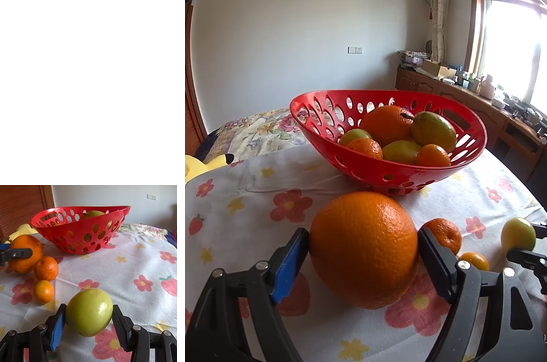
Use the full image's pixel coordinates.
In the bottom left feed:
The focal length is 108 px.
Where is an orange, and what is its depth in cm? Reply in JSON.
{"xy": [26, 265], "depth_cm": 18.2}
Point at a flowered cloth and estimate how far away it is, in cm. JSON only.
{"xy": [144, 260], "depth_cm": 20.9}
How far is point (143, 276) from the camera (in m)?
0.177
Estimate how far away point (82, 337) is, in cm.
11.5
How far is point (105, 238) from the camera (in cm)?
21.2
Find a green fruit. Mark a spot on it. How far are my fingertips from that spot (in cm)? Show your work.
Where the fingertips would meet: pixel (90, 307), depth ≈ 12.9 cm
Green fruit: pixel (89, 312), depth ≈ 9.3 cm
Ahead = object depth - fingertip depth = 9.3 - 12.9 = -3.6 cm
Right of the fingertips ≈ -0.1 cm
Down from the fingertips ≈ -0.6 cm
Total distance = √(ahead² + right² + down²) = √((-3.6)² + (-0.1)² + (-0.6)²) = 3.7 cm
